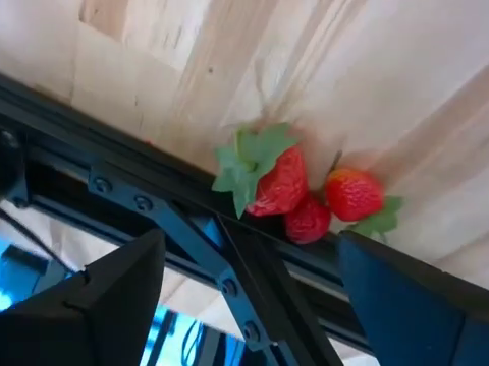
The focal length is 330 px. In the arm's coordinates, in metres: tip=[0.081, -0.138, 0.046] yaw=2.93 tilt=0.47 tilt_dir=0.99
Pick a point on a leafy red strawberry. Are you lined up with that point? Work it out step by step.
Leafy red strawberry: at (263, 176)
Where the gripper would land: (261, 181)
Offset right in the image ≈ 0.001 m
Offset up in the image ≈ 0.001 m
Image right, in the arm's axes = (cos(yaw), sin(yaw)) = (cos(2.93), sin(2.93)) = (-0.978, 0.210)
Image up, in the arm's axes = (-sin(yaw), cos(yaw)) = (-0.210, -0.978)
Move = offset right * image right + offset up * image up = 0.001 * (-0.978, 0.210) + 0.001 * (-0.210, -0.978) = (-0.001, -0.001) m
New position = tip + move = (0.081, -0.138) + (-0.001, -0.001) = (0.080, -0.139) m
Length of the move = sqrt((-0.001)^2 + (-0.001)^2) = 0.001 m
Lined up (within 0.02 m)? 0.001 < 0.02, so yes
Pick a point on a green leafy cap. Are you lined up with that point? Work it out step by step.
Green leafy cap: at (247, 158)
Where the gripper would land: (261, 181)
Offset right in the image ≈ -0.007 m
Offset up in the image ≈ 0.005 m
Image right, in the arm's axes = (cos(yaw), sin(yaw)) = (cos(2.93), sin(2.93)) = (-0.978, 0.210)
Image up, in the arm's axes = (-sin(yaw), cos(yaw)) = (-0.210, -0.978)
Move = offset right * image right + offset up * image up = -0.007 * (-0.978, 0.210) + 0.005 * (-0.210, -0.978) = (0.006, -0.006) m
New position = tip + move = (0.081, -0.138) + (0.006, -0.006) = (0.087, -0.144) m
Length of the move = sqrt(0.006^2 + (-0.006)^2) = 0.008 m
Lined up (within 0.02 m)? 0.008 < 0.02, so yes
